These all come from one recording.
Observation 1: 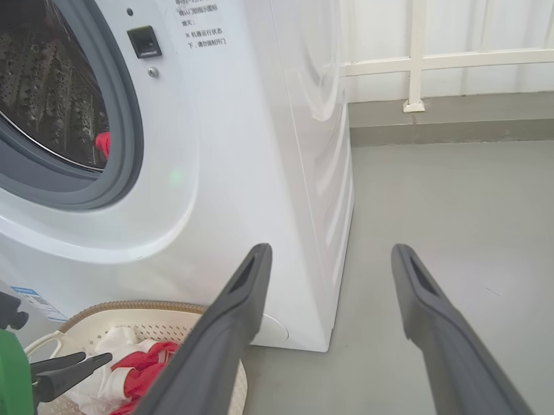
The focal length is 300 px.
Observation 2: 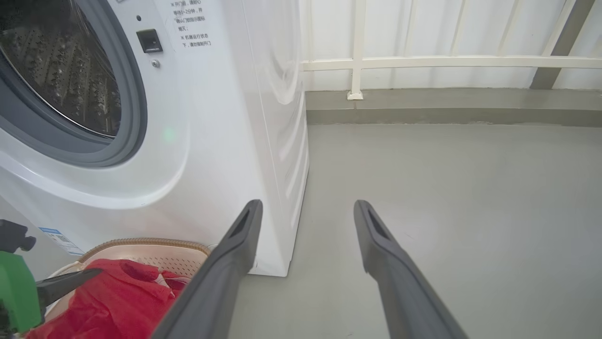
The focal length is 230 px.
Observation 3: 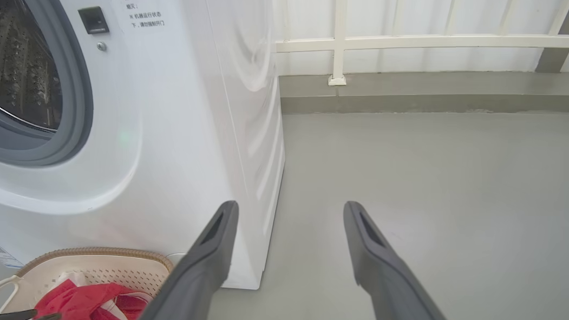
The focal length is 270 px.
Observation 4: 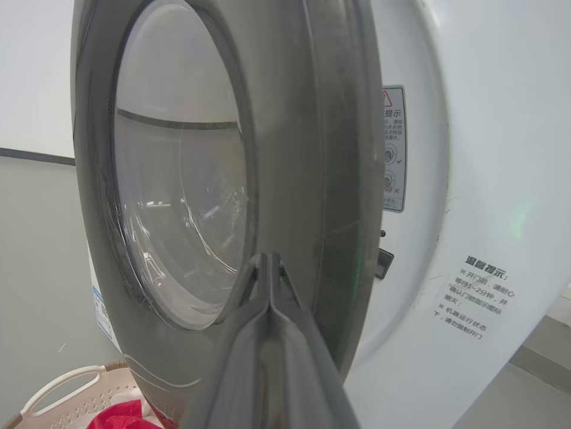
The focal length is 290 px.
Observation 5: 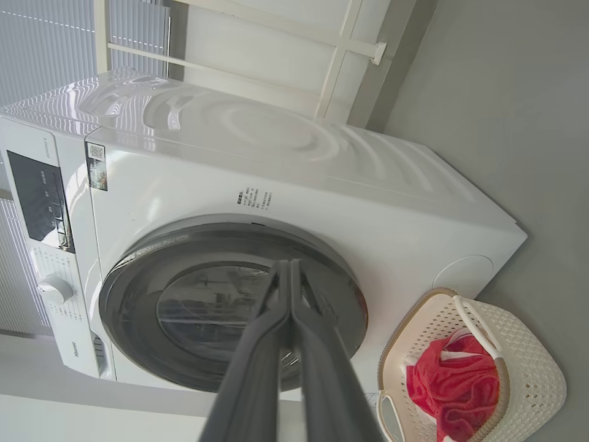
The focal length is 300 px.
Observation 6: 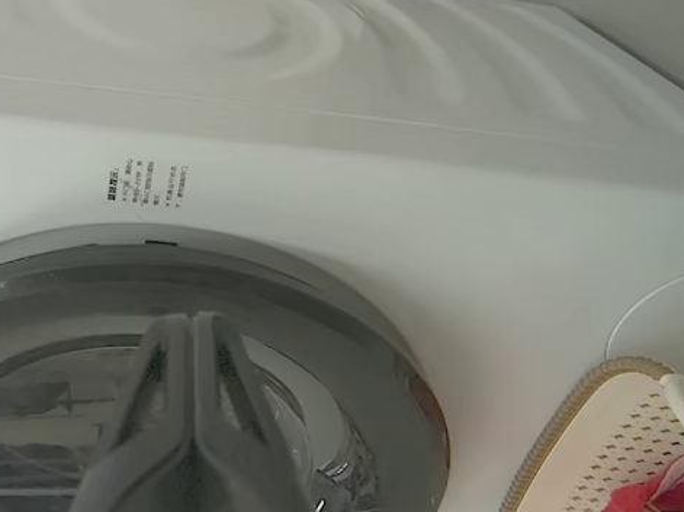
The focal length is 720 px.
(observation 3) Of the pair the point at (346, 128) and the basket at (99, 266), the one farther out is the point at (346, 128).
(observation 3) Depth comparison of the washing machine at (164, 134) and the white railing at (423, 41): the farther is the white railing.
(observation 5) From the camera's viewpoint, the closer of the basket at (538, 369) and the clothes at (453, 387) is the basket.
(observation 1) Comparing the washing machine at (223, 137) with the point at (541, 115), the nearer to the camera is the washing machine at (223, 137).
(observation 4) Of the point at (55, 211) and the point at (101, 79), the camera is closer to the point at (101, 79).
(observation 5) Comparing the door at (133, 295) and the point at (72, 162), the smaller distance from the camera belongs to the point at (72, 162).
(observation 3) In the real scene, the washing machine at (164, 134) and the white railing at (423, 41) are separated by 91.1 centimeters, point to point.
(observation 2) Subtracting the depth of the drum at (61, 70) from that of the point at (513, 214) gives 7.8 centimeters.
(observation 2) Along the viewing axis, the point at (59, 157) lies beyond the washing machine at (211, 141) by 8.8 centimeters.
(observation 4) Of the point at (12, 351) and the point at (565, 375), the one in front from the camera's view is the point at (12, 351).
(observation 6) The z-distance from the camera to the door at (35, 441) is 52.3 centimeters.
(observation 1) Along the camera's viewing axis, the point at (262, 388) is 43.8 centimeters out.
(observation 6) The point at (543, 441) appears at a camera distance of 59.4 centimeters.
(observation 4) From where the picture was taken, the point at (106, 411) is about 38.8 centimeters away.
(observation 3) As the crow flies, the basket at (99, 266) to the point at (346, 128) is 74.0 centimeters.
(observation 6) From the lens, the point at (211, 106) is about 41.4 centimeters away.
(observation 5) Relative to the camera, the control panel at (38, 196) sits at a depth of 41.0 centimeters.
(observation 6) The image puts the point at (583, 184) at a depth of 45.4 centimeters.
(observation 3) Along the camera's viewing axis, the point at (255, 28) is 39.3 centimeters out.
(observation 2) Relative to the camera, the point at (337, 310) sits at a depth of 40.6 centimeters.
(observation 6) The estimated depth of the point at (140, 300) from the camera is 40.0 centimeters.
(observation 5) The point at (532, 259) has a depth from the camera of 48.9 centimeters.
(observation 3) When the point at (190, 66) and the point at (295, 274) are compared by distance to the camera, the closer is the point at (190, 66).
